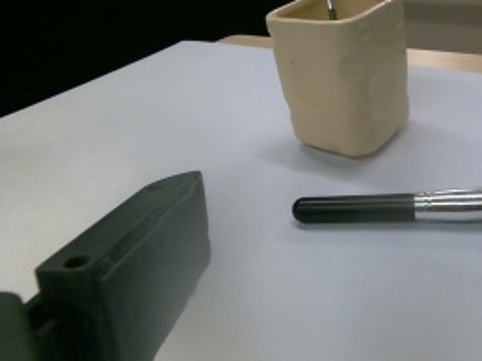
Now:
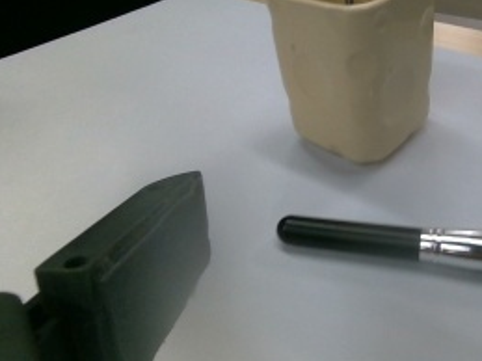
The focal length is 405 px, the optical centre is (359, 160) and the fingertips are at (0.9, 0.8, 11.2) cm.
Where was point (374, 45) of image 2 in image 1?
[360, 51]
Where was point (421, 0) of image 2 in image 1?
[393, 15]
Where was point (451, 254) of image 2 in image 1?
[440, 209]
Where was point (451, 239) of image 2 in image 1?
[439, 197]
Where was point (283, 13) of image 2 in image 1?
[283, 34]
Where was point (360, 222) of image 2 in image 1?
[362, 195]
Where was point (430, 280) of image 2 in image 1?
[426, 234]
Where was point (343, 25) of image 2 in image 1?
[333, 36]
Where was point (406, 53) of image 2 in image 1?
[386, 57]
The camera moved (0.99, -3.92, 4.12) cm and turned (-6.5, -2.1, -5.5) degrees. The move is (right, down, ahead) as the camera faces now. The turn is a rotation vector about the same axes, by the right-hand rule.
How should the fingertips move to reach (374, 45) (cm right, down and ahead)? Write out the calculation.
Same point in image 1: (360, 51)
Lens distortion: small
Corrected for the turn = (360, 51) rotated by (6.5, 2.1, 5.5) degrees = (388, 1)
Disparity in y = 1 − 45 = -44 px
Pixels from centre = 1 − 160 = -159 px
Depth = (focal length × move down − pixels from centre × move ahead) ÷ disparity = (405 × (-3.92) − (-159) × 4.12) ÷ (-44) = (-1587.6 − (-655.08)) ÷ (-44) = -932.52 ÷ (-44) = 21.2 cm
Right of the camera = (x − centre x) × depth ÷ focal length = (374 − 359) × 21.2 ÷ 405 = 0.8 cm
Down from the camera = (y − centre y) × depth ÷ focal length = (45 − 160) × 21.2 ÷ 405 = -6.0 cm
Offset = (right, down, depth) − fingertips = (0.8, -6.0, 21.2) − (0.9, 0.8, 11.2) = (-0.1, -6.8, 10.0) cm
Would closing now pinch that exact spot? no
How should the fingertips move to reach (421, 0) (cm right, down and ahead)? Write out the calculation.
Same point in image 1: (393, 15)
Lens distortion: small
Corrected for the turn = (393, 15) rotated by (6.5, 2.1, 5.5) degrees = (427, -35)
Disparity in y = -35 − 0 = -35 px
Pixels from centre = -35 − 160 = -195 px
Depth = (focal length × move down − pixels from centre × move ahead) ÷ disparity = (405 × (-3.92) − (-195) × 4.12) ÷ (-35) = (-1587.6 − (-803.4)) ÷ (-35) = -784.2 ÷ (-35) = 22.4 cm
Right of the camera = (x − centre x) × depth ÷ focal length = (421 − 359) × 22.4 ÷ 405 = 3.4 cm
Down from the camera = (y − centre y) × depth ÷ focal length = (0 − 160) × 22.4 ÷ 405 = -8.8 cm
Offset = (right, down, depth) − fingertips = (3.4, -8.8, 22.4) − (0.9, 0.8, 11.2) = (2.5, -9.6, 11.2) cm
Would closing now pinch that exact spot? no
